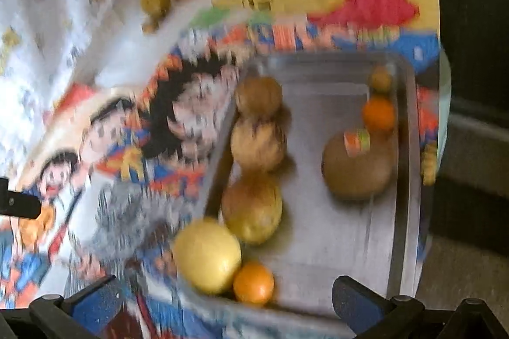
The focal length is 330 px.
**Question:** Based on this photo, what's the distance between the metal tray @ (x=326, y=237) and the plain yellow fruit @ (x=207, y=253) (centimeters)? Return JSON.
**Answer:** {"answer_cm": 10.6}

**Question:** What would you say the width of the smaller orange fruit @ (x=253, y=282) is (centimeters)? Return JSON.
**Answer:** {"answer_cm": 3.2}

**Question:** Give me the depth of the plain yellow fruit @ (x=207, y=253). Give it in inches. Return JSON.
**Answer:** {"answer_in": 10.1}

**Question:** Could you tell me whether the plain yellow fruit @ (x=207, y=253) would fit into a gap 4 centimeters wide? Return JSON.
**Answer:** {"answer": false}

